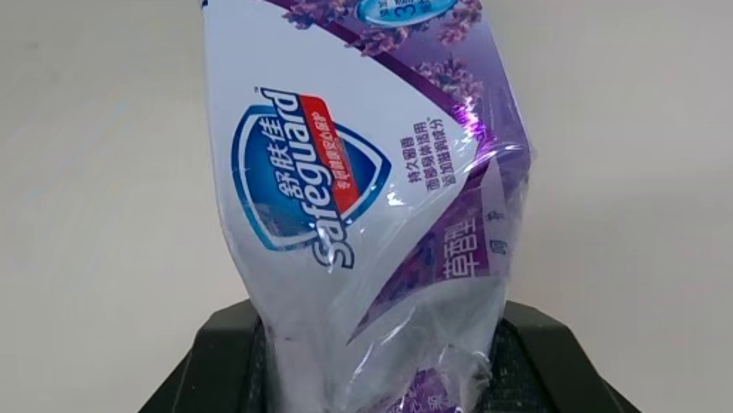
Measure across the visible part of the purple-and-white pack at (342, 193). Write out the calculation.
True size ≈ 5.0 cm
Edges: (219, 206), (527, 175)
Apparent size = sqrt((527 - 219)^2 + (206 - 175)^2) = 310 px
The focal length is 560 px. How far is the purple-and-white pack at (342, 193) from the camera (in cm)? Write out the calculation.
Distance = focal length * true size / apparent size = 560 * 5.0 / 310 = 9.0 cm
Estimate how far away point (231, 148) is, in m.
0.09
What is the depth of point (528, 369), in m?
0.07
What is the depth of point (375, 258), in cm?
8.4
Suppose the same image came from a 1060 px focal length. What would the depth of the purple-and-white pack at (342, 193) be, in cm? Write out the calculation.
Distance = focal length * true size / apparent size = 1060 * 5.0 / 310 = 17.1 cm
